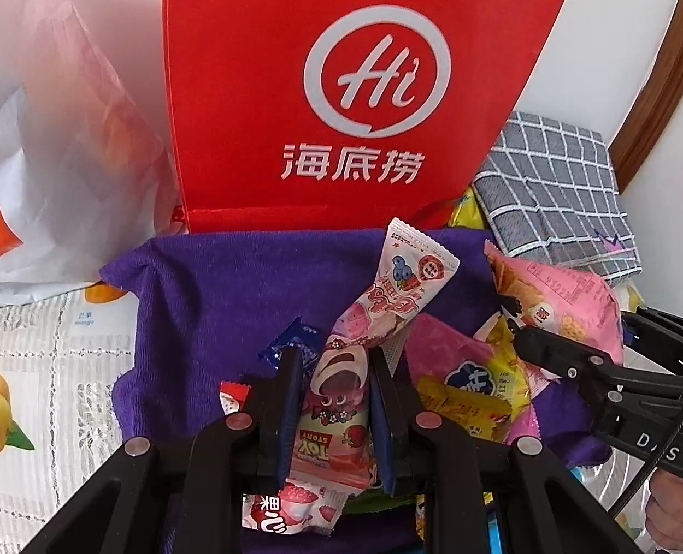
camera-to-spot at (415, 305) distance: 5.2 in
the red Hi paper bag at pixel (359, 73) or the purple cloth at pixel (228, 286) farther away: the purple cloth
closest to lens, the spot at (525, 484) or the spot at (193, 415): the spot at (525, 484)
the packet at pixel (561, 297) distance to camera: 5.4 in
